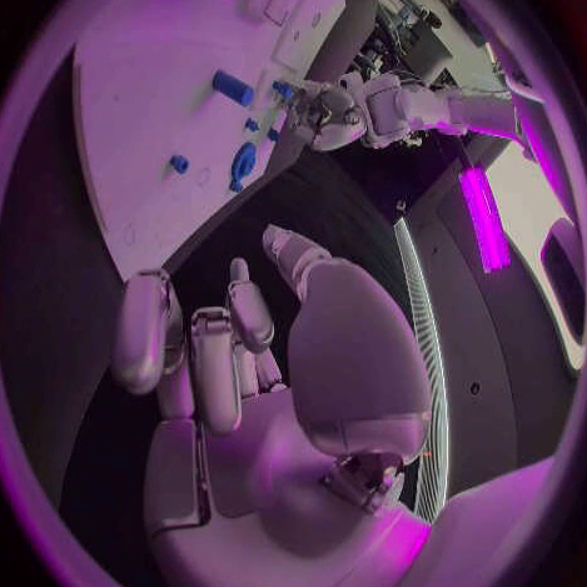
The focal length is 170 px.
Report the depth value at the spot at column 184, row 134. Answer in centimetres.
Close to 11.0 cm.
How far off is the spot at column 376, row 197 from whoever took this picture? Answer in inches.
Close to 96.3 in.
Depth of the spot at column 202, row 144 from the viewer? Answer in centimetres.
Close to 14.5 cm.
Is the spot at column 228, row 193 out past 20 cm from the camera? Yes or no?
yes
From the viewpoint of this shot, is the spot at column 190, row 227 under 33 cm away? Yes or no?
yes
